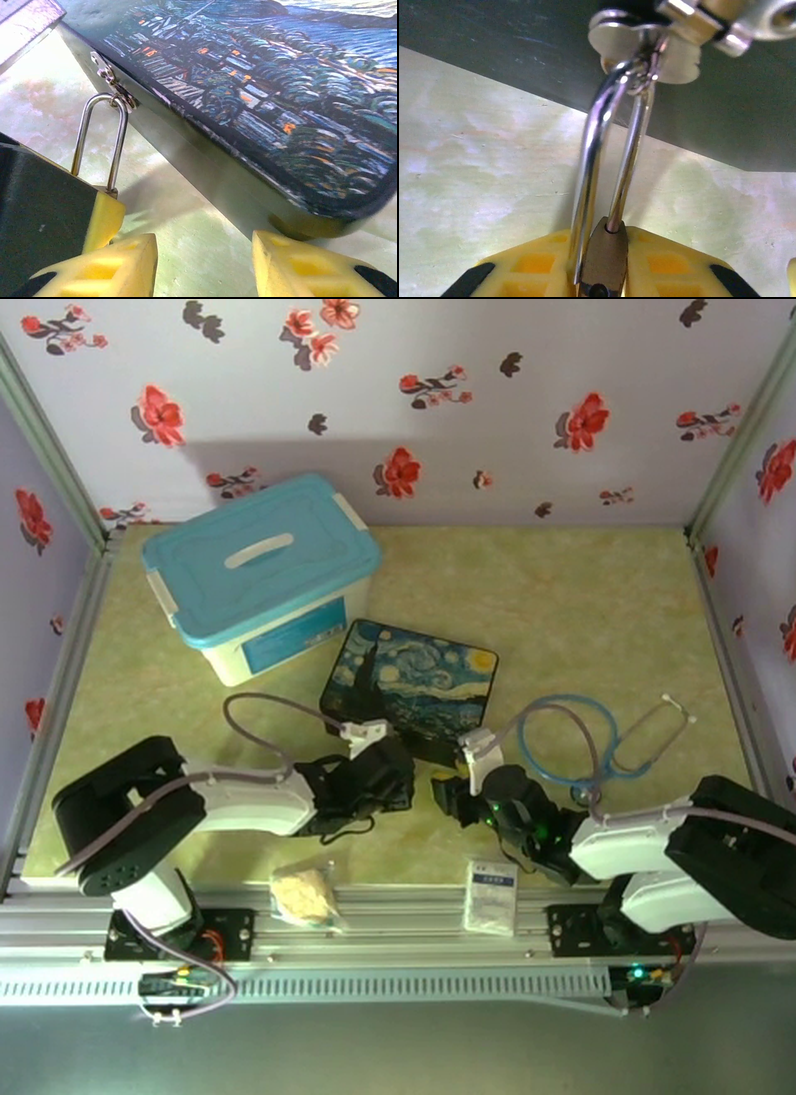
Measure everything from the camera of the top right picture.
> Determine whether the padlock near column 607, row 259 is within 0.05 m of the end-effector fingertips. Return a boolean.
true
